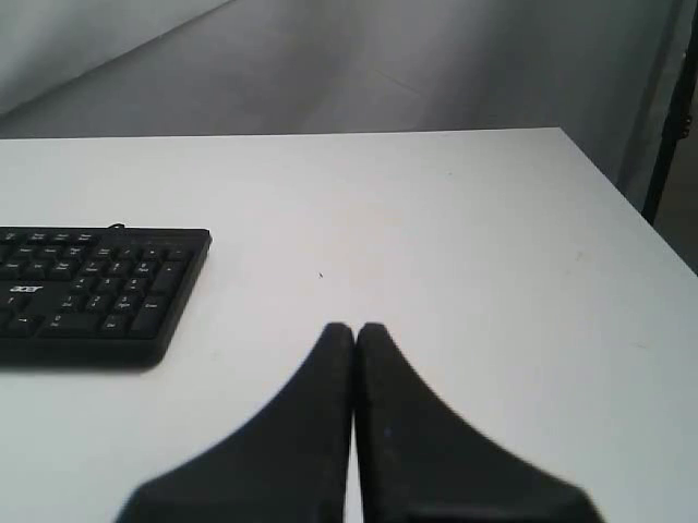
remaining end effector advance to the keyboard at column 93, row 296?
That'd be 243mm.
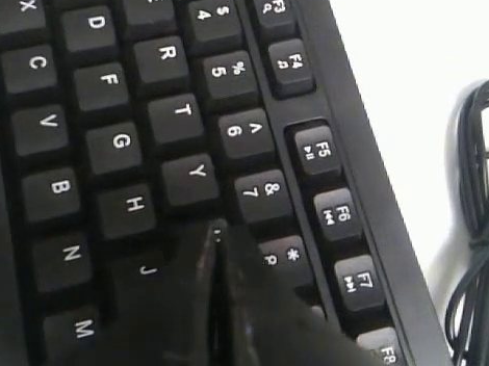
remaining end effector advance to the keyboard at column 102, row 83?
That'd be 45mm.
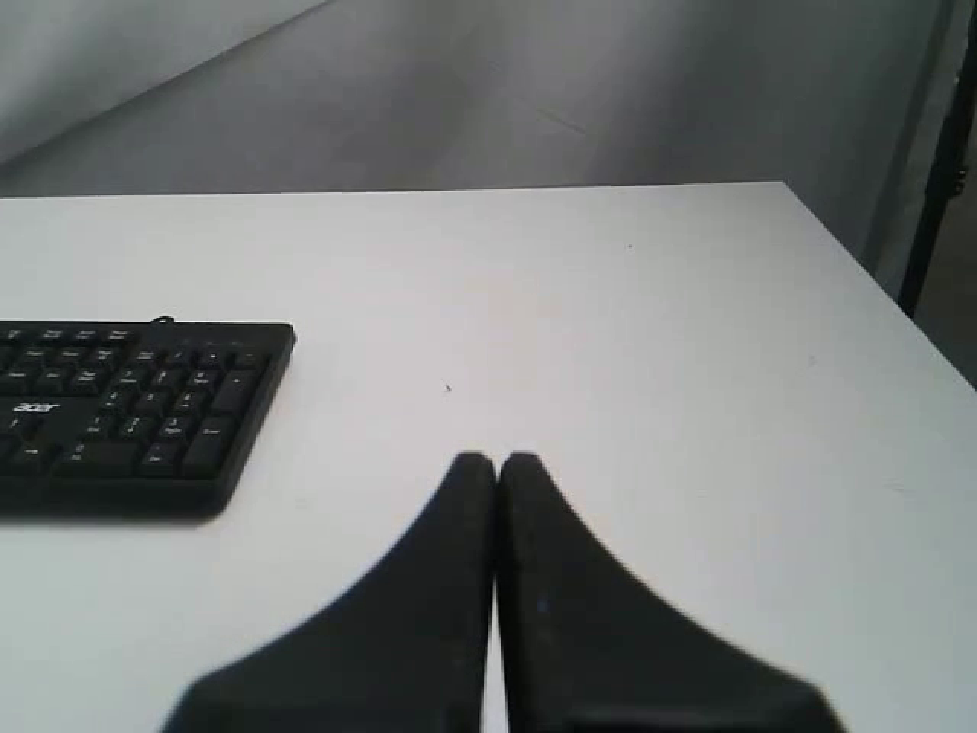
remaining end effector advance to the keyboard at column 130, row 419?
That'd be 241mm.
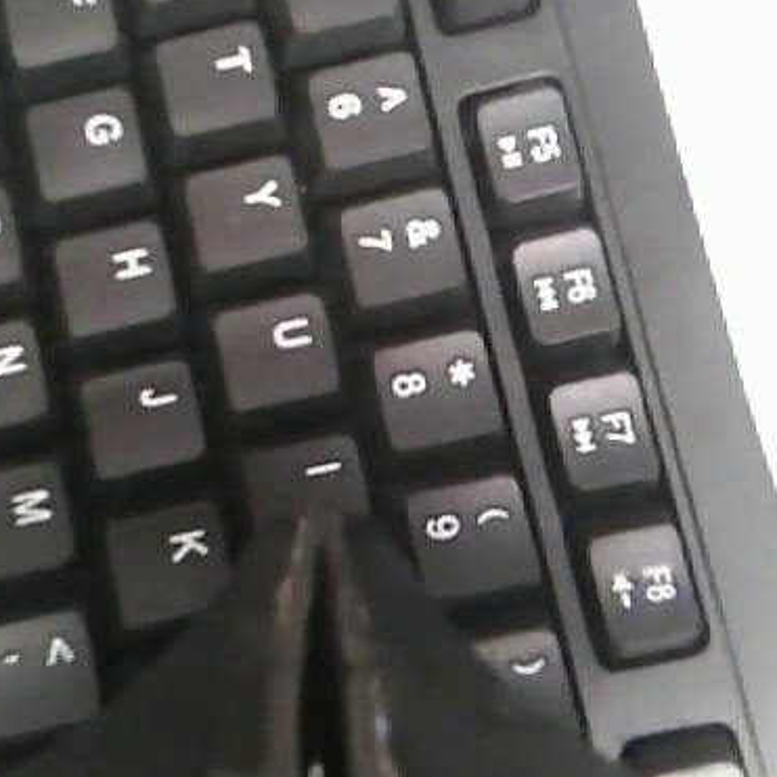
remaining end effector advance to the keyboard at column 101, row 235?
That'd be 32mm.
